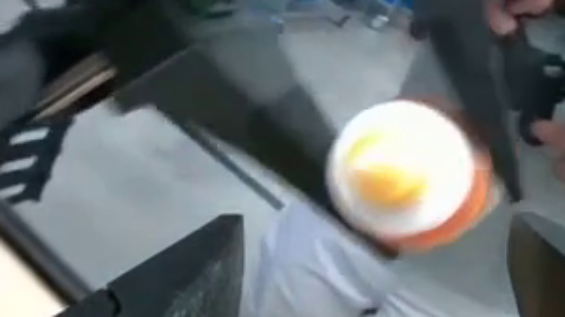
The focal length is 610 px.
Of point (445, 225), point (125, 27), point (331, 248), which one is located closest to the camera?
point (445, 225)

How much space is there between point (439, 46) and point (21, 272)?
0.438m

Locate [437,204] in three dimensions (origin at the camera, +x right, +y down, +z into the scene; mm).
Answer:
(30, 9, 117)

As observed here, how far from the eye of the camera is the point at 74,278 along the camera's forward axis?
1.633 feet

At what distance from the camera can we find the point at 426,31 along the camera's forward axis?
0.418 feet

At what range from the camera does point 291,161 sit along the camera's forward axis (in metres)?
0.147

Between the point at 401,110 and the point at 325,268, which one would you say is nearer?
the point at 401,110

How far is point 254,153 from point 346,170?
0.104ft

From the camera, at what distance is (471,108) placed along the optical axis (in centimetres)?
13.2

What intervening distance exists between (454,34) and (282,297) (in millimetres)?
657

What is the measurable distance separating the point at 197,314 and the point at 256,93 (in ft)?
0.238

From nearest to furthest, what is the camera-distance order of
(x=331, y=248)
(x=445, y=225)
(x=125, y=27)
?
(x=445, y=225)
(x=125, y=27)
(x=331, y=248)

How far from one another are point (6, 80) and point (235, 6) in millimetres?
60

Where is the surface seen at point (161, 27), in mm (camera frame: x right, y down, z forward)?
(-27, -30, 138)

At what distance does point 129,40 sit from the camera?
142 mm

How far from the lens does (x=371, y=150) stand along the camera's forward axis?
0.119 metres

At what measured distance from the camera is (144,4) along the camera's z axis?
0.141 metres

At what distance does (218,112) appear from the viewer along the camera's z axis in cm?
14.3

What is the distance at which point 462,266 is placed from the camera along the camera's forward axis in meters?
0.640

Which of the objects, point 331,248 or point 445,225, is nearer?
point 445,225

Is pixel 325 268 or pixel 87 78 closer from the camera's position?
pixel 87 78

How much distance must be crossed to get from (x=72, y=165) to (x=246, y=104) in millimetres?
1762

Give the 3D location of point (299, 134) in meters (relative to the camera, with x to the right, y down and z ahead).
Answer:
(0.004, -0.006, 0.146)
